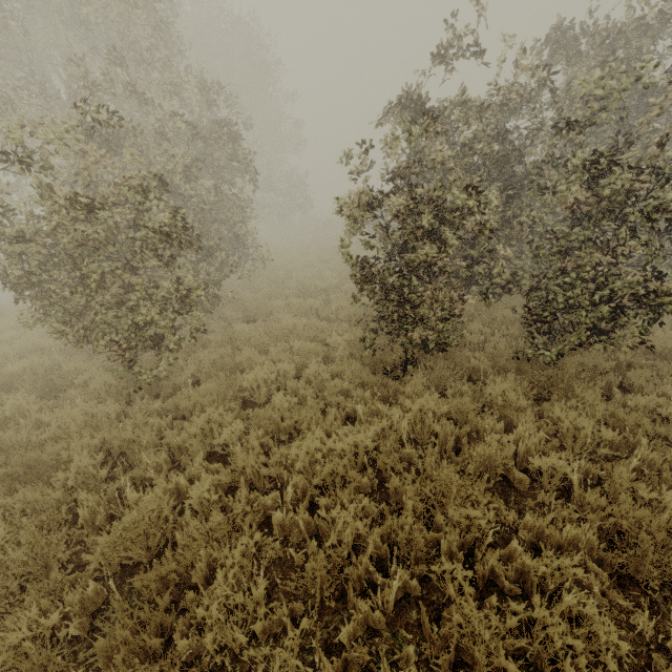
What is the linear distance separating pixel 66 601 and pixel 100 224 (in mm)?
4463

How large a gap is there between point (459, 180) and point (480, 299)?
2669 mm

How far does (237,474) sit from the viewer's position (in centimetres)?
411

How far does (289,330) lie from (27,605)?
6.41 metres

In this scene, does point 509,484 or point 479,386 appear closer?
point 509,484

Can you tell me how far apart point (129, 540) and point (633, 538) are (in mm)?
4804

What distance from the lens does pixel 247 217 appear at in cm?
1187

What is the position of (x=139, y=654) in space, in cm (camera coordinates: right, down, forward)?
(-152, 245, 259)

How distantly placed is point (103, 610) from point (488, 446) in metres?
4.38

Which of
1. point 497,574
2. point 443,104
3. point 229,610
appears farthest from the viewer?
point 443,104

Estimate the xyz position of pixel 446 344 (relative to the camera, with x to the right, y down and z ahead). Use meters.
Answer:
(1.79, 0.14, 5.43)

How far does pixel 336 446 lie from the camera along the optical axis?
424 centimetres

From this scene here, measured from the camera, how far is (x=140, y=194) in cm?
482

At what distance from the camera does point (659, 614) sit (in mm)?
2773

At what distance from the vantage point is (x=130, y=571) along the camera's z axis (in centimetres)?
340

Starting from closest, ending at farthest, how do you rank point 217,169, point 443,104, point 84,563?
point 84,563, point 443,104, point 217,169

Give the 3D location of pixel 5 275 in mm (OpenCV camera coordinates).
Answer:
(-5521, -1009, 5617)

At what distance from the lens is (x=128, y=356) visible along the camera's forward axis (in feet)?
18.1

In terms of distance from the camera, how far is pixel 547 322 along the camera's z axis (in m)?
5.30

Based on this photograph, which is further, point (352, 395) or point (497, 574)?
point (352, 395)

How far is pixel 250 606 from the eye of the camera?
9.21 ft

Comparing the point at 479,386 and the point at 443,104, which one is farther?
the point at 443,104

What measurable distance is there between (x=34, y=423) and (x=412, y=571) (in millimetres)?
6100
